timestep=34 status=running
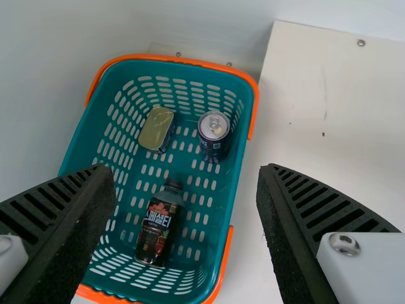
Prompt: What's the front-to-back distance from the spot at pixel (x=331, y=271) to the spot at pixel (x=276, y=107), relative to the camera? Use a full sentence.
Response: The spot at pixel (x=276, y=107) is more remote from the camera than the spot at pixel (x=331, y=271) by 37.8cm.

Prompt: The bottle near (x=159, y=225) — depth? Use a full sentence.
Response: Seen from the camera, the bottle near (x=159, y=225) lies at a depth of 45.7cm.

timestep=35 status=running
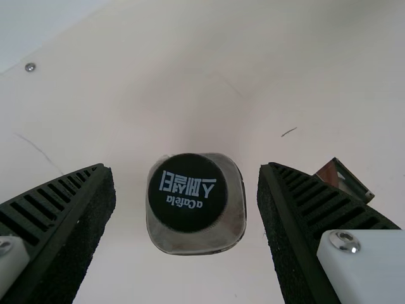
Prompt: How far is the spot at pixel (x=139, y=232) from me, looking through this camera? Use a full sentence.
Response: In camera coordinates, the spot at pixel (x=139, y=232) has a depth of 27.3cm.

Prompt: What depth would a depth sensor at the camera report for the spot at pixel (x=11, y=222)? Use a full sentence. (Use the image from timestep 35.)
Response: Measured from the camera, the spot at pixel (x=11, y=222) is 7.7cm away.

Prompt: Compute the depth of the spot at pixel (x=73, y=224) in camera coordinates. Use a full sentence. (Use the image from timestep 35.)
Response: Along the camera's viewing axis, the spot at pixel (x=73, y=224) is 8.0cm out.

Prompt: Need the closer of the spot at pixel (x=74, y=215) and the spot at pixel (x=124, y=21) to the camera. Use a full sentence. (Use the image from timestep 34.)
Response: The spot at pixel (x=74, y=215) and the spot at pixel (x=124, y=21) differ in depth, and the closer of them is the spot at pixel (x=74, y=215).

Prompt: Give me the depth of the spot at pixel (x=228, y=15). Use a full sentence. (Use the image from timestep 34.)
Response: Looking through the camera, the spot at pixel (x=228, y=15) is about 52.1cm away.

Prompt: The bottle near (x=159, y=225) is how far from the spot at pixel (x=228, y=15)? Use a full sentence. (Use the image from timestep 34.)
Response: A straight line from the spot at pixel (x=228, y=15) to the bottle near (x=159, y=225) would be 45.0cm long.

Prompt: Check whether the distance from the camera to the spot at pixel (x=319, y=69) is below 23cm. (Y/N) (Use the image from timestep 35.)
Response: N

